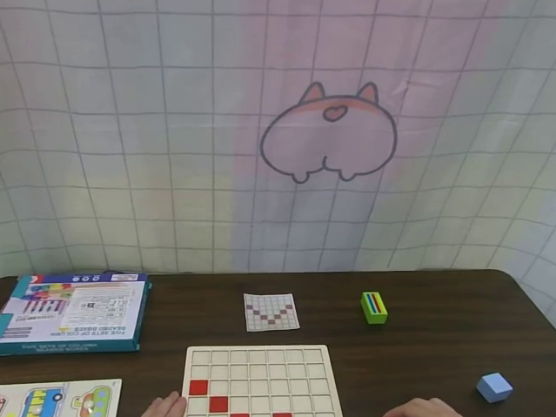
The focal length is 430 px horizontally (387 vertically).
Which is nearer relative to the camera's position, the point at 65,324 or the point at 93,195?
the point at 65,324

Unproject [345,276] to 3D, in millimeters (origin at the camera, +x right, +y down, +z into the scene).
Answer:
(136, 152, 873)

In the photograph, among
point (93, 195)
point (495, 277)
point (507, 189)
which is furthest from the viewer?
point (495, 277)

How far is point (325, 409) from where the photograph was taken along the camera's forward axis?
0.584 m

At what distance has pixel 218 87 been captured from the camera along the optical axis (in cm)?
63.4

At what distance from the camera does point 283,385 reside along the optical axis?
0.616m

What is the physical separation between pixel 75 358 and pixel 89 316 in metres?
0.074

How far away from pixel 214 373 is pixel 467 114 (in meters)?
0.579

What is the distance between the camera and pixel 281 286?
82.3 cm

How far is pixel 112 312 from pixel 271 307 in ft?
0.898

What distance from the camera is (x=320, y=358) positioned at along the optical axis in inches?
26.09

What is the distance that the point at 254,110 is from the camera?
65.5 centimetres

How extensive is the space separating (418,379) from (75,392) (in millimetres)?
502

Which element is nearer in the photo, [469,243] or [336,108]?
[336,108]

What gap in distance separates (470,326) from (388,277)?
18.5 centimetres

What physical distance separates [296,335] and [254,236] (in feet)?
0.707

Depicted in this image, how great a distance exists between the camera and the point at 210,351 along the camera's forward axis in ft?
2.169

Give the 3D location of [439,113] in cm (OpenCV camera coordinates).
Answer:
(24.1, -15.6, 68.6)

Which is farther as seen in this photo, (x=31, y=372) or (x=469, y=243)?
(x=469, y=243)

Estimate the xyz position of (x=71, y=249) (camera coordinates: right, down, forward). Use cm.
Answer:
(-39.6, 8.7, 80.1)

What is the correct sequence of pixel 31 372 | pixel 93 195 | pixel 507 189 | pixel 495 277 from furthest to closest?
1. pixel 495 277
2. pixel 507 189
3. pixel 93 195
4. pixel 31 372

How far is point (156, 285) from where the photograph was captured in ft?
2.705

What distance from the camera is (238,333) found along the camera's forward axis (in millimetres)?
710
